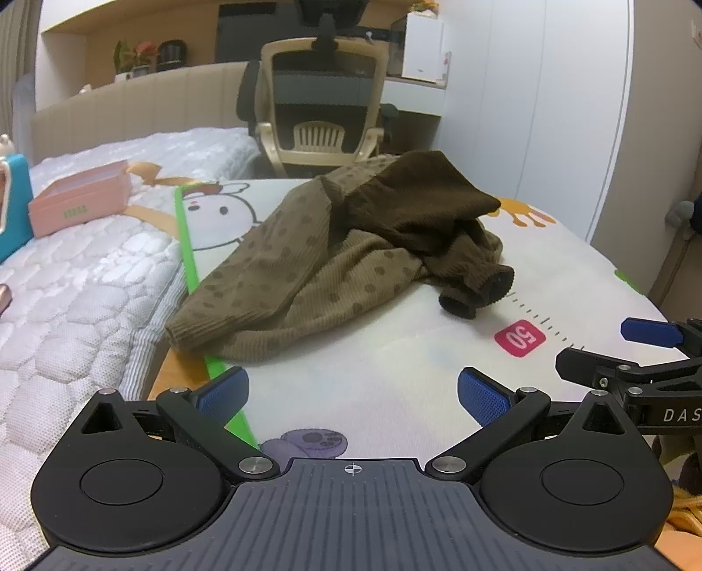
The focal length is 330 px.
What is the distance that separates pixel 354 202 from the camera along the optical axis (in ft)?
1.14

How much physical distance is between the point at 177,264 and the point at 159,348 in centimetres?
13.4

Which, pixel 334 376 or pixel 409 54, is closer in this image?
pixel 334 376

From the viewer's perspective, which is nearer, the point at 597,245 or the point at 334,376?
the point at 334,376

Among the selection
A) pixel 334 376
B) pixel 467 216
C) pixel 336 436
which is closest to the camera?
pixel 336 436

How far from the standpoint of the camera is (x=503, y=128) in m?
1.04

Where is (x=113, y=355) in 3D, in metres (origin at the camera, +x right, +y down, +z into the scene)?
(-0.201, 0.053, 0.218)

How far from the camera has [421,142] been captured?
1.81m

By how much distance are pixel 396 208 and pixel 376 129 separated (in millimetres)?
980

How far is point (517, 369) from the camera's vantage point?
0.24m

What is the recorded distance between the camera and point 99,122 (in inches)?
43.21

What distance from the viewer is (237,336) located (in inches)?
8.58

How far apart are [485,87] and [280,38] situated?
1.13 m

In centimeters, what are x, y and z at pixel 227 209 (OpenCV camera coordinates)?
(-18.0, -11.6, 43.2)

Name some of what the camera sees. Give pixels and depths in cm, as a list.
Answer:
- crumpled brown ribbed sweater [333, 258]: 28.5 cm
- quilted white mattress [78, 290]: 26.6 cm
- pink box [78, 204]: 38.8 cm
- white printed play mat [352, 387]: 21.6 cm
- white wardrobe wall [549, 110]: 78.3 cm

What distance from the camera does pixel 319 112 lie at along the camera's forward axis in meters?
1.12

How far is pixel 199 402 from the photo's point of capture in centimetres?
9.2

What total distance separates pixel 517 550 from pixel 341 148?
129.5 cm
